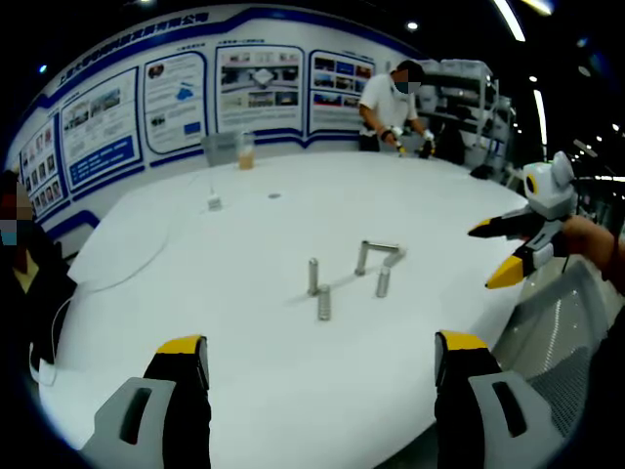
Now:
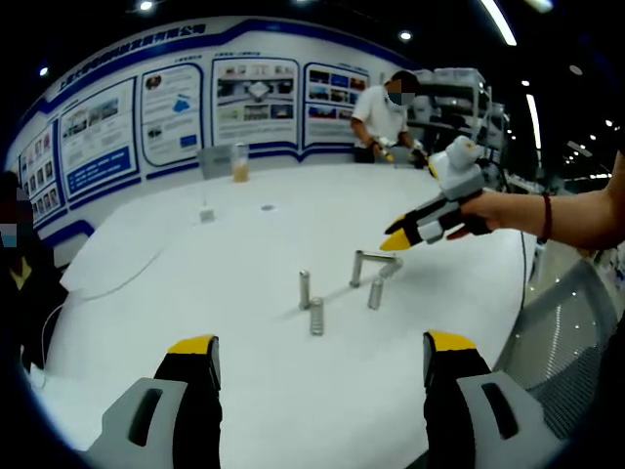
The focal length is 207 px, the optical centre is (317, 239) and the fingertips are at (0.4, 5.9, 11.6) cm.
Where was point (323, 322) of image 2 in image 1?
[330, 308]
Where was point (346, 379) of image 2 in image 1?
[351, 363]
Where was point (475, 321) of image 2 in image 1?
[475, 314]
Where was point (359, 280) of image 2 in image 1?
[365, 269]
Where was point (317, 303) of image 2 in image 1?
[325, 290]
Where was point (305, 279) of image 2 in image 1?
[313, 267]
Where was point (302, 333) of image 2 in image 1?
[309, 319]
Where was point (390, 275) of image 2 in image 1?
[393, 264]
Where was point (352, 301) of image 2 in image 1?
[358, 288]
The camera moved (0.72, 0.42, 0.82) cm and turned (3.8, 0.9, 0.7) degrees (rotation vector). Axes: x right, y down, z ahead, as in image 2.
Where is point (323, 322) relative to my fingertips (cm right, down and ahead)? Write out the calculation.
Match in image 1: (330, 308)
Lens distortion: small
Corrected for the turn = (330, 308) rotated by (-3.8, -0.9, -0.7) degrees = (328, 323)
Shift in x = 328 - 323 = 5 px, too small to triangulate
Depth ≈ 23.9 cm
Right of the camera ≈ 0.8 cm
Down from the camera ≈ 10.2 cm
From the fingertips = (right, down, depth) - fingertips = (0.8, 10.2, 23.9) - (0.4, 5.9, 11.6) = (0.4, 4.3, 12.3) cm
Between the fingers? no
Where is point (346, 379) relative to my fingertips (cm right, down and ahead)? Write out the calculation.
Match in image 1: (351, 363)
Lens distortion: too large to triangulate
Depth ≈ 17.3 cm
Right of the camera ≈ 2.9 cm
Down from the camera ≈ 14.2 cm
From the fingertips = (right, down, depth) - fingertips = (2.9, 14.2, 17.3) - (0.4, 5.9, 11.6) = (2.5, 8.3, 5.7) cm
Between the fingers? no
